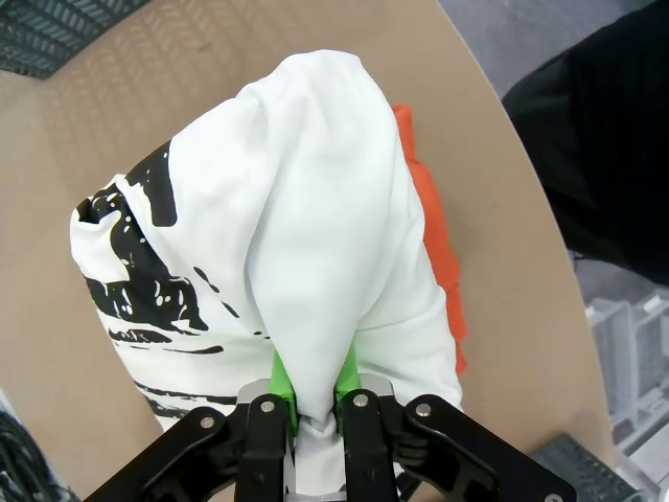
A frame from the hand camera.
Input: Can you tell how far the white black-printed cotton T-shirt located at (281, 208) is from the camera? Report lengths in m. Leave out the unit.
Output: 0.116
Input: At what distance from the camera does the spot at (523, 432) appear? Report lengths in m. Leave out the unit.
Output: 0.310
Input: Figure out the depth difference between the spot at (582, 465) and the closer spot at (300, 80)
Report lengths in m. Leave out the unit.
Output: 0.132
